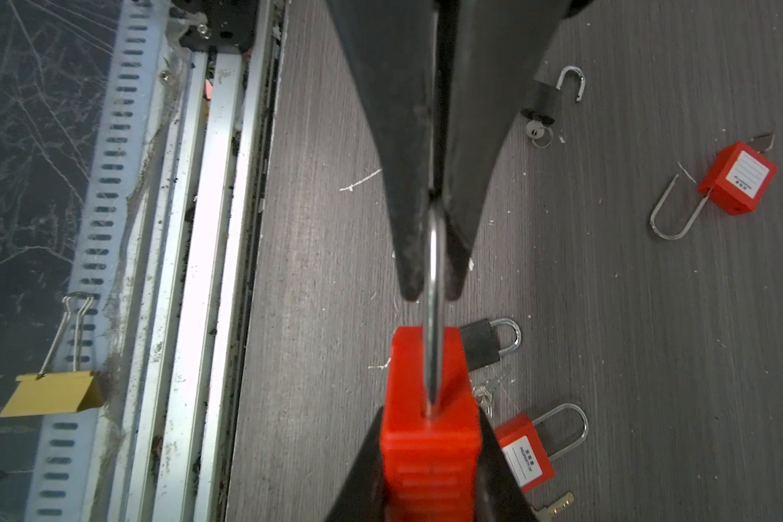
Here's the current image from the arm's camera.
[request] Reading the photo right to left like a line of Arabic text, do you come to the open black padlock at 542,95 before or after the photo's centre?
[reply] before
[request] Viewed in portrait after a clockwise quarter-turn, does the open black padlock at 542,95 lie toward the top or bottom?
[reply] bottom
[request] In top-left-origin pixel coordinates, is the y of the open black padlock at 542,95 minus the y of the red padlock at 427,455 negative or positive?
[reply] negative
